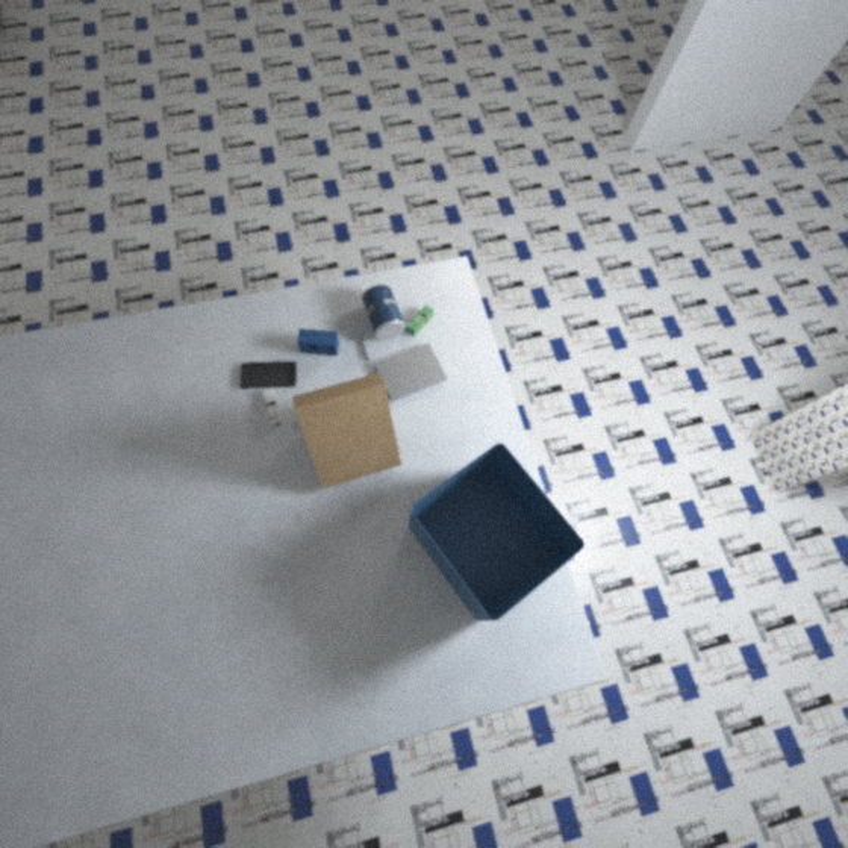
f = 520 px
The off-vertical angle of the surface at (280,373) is 90 degrees.
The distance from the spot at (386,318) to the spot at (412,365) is 120 millimeters.
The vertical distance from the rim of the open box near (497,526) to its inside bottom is 172 millimeters.
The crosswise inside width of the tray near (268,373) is 54 millimeters.
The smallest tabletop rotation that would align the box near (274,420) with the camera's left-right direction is 73 degrees.
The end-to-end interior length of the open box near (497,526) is 237 millimeters.
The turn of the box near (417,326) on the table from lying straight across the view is 52 degrees.
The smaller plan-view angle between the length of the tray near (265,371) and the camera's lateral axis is 4 degrees.
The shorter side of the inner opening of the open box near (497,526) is 212 millimeters.
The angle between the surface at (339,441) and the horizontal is 57 degrees.
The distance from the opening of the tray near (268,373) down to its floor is 8 millimeters.
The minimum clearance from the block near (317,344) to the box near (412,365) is 90 millimeters.
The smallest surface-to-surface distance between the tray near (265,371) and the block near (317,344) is 26 millimeters.
